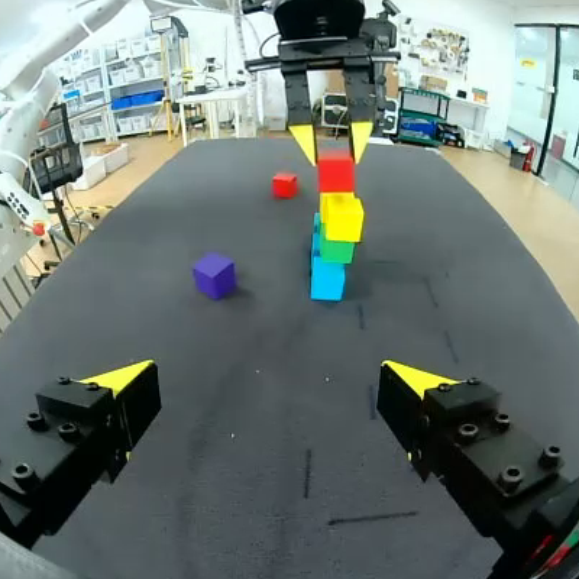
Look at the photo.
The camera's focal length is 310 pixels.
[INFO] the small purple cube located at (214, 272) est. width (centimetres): 4.0
